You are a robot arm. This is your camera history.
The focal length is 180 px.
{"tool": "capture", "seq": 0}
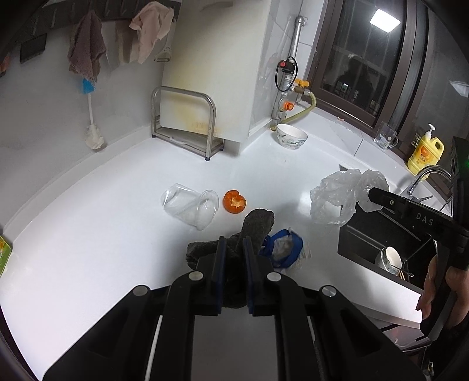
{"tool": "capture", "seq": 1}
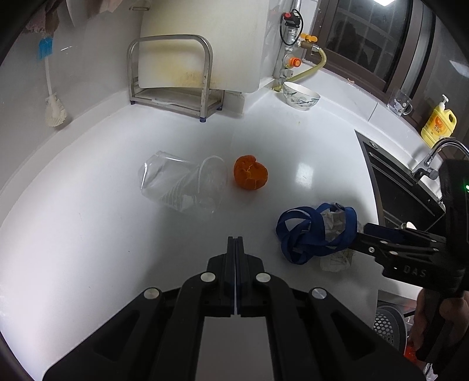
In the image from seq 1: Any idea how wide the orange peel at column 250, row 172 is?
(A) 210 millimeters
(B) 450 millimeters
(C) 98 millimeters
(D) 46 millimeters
(D) 46 millimeters
